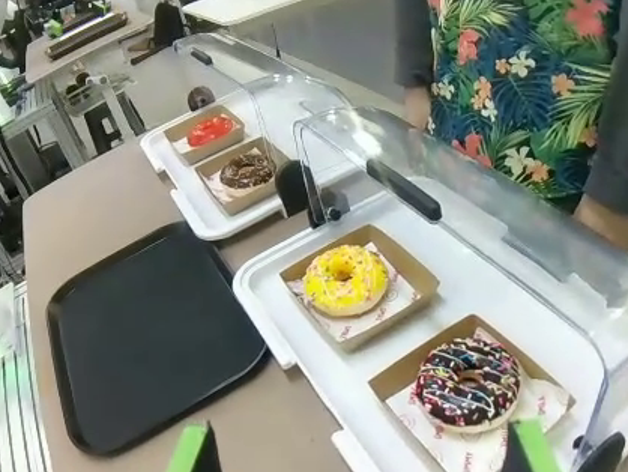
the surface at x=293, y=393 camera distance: 53.6 centimeters.
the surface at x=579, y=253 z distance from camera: 33.1 centimeters.
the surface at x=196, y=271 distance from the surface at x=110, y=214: 29.8 centimeters.
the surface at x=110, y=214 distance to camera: 91.1 centimeters.
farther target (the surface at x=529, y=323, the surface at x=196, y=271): The surface at x=196, y=271.
